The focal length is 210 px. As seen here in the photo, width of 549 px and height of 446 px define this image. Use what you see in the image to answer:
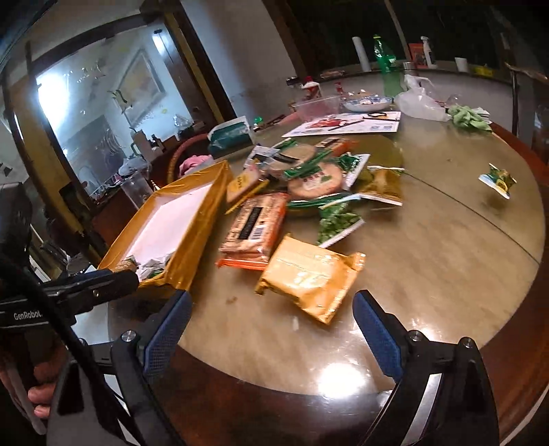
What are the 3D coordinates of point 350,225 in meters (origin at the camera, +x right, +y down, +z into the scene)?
(0.074, -0.006, 0.190)

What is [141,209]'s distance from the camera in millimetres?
428

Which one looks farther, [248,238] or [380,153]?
[380,153]

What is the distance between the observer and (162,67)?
6.071ft

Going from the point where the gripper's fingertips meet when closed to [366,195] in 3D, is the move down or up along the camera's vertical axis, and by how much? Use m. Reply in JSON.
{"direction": "up", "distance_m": 0.079}

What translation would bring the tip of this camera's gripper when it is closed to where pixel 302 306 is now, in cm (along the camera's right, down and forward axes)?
(2.2, 2.0, 2.3)

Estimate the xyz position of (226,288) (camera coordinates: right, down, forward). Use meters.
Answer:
(-0.057, 0.070, 0.253)

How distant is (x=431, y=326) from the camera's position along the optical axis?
0.128 meters

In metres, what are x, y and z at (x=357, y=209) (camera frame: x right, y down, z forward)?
(0.115, -0.031, 0.271)

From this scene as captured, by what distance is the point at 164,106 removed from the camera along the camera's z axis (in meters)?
1.350

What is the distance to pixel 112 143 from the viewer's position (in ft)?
3.703

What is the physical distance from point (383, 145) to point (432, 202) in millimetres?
177

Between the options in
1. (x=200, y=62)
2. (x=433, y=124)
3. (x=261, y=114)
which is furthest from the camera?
(x=261, y=114)

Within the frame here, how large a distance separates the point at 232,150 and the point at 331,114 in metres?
0.345

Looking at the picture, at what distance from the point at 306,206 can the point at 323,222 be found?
0.051 m

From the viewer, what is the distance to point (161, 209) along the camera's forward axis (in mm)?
471

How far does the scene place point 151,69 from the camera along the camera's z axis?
1.886 m

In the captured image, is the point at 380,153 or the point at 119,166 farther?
the point at 119,166

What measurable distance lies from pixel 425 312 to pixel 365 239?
0.366 feet

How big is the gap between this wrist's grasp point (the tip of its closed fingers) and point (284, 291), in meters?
0.032

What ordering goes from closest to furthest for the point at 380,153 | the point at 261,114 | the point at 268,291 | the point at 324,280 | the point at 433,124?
the point at 324,280, the point at 268,291, the point at 380,153, the point at 433,124, the point at 261,114

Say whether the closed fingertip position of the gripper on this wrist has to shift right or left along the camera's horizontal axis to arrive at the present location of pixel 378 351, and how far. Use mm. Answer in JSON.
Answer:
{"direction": "right", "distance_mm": 48}

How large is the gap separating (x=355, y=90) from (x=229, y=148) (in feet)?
4.219

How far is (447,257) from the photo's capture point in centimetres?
16.3

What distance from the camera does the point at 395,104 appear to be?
50.0 centimetres

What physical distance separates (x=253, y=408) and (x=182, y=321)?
4.49 inches

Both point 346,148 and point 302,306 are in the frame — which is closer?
point 302,306
